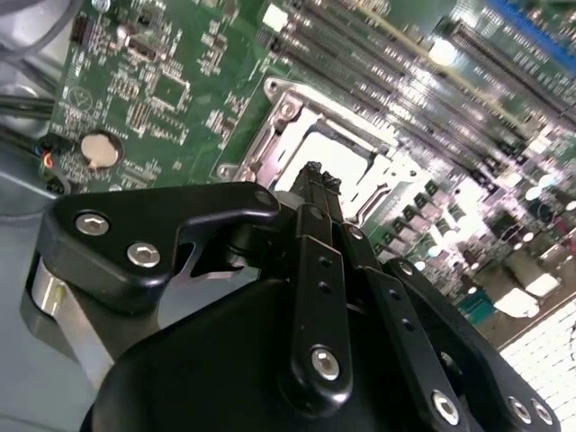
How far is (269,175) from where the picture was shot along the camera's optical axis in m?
0.202

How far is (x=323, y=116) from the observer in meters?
0.186

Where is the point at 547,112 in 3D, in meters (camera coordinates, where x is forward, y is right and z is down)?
(0.182, 0.135, -0.052)

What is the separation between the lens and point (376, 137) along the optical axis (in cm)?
19.5

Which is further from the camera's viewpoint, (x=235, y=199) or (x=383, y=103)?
(x=383, y=103)

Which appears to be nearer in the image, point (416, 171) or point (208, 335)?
point (208, 335)

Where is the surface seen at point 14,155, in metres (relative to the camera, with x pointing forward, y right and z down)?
(0.218, -0.168, -0.036)

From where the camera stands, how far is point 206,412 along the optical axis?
0.054 meters

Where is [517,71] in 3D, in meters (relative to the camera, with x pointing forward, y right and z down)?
(0.170, 0.111, -0.069)

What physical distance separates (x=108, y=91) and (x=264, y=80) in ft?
0.270

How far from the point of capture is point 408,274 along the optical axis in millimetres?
115

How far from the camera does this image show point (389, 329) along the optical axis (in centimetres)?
7.9

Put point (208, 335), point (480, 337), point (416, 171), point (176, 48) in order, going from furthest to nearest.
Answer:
1. point (416, 171)
2. point (176, 48)
3. point (480, 337)
4. point (208, 335)

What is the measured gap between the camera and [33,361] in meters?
0.301

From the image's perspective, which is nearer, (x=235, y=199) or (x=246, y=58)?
(x=235, y=199)

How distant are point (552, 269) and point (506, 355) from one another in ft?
0.205

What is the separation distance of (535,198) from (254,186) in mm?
180

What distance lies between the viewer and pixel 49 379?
0.304 m

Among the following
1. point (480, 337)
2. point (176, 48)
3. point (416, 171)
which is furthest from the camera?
point (416, 171)

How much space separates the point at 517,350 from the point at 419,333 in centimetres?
19.3

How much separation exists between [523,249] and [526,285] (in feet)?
0.086

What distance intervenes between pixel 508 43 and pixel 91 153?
22.4 centimetres

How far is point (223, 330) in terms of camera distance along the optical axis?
2.68 inches
